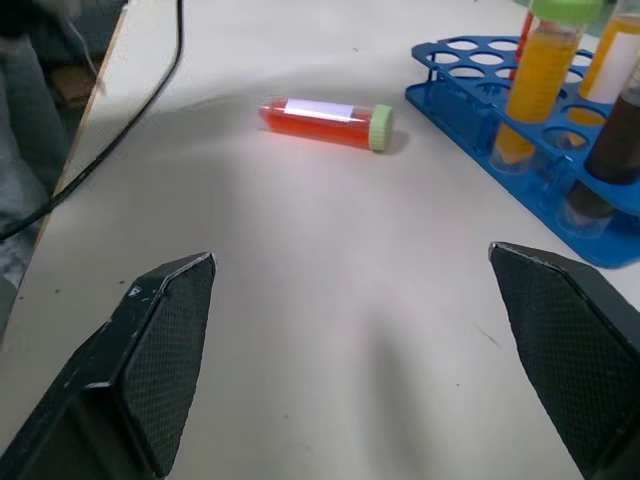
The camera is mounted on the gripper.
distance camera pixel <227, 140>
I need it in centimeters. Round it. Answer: Approx. 32 centimeters
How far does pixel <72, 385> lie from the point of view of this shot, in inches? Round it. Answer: Approx. 2 inches
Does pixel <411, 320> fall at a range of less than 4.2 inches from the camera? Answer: No
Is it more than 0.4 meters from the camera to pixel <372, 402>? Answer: No
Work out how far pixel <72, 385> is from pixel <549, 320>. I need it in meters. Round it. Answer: Approx. 0.08 meters
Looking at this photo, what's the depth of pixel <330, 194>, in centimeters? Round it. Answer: Approx. 27 centimeters
